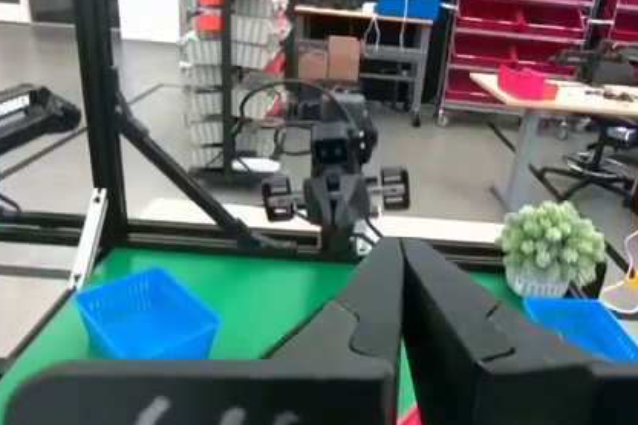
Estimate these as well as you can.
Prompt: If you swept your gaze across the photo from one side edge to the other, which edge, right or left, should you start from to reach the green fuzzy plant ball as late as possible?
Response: Left

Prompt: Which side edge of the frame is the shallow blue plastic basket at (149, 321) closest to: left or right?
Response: Left

